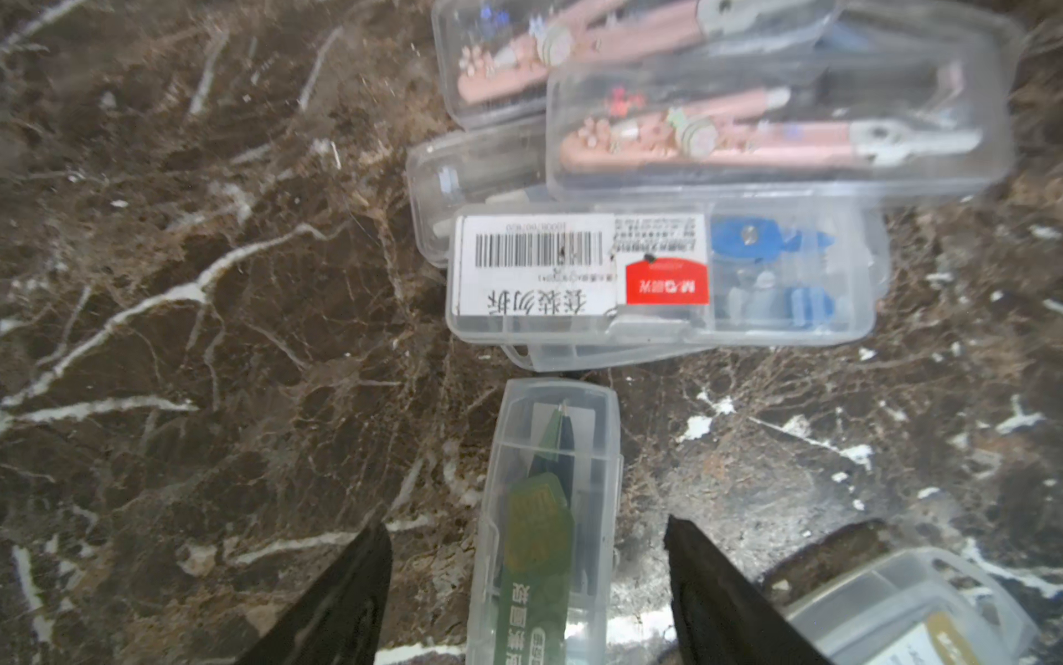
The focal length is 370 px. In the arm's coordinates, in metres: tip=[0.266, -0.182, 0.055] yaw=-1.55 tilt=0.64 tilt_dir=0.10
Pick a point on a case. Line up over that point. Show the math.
Case: pixel (584, 460)
Spot straight below the gripper: (534, 500)
Gap right in the picture ≈ 0.018 m
Gap up in the picture ≈ 0.014 m
Picture right, in the arm's axes = (cos(yaw), sin(yaw)) = (cos(-1.55), sin(-1.55)) = (0.021, -1.000)
Picture up, in the arm's axes = (-sin(yaw), cos(yaw)) = (1.000, 0.021)
Move = gap right × picture right + gap up × picture up = 0.018 × (0.021, -1.000) + 0.014 × (1.000, 0.021) = (0.014, -0.018) m
Target = tip + move = (0.266, -0.182) + (0.014, -0.018) = (0.280, -0.200) m
Distance to move = √(0.014² + (-0.018)²) = 0.023 m
Already lined up (within 0.02 m)? 0.023 ≥ 0.02, so no
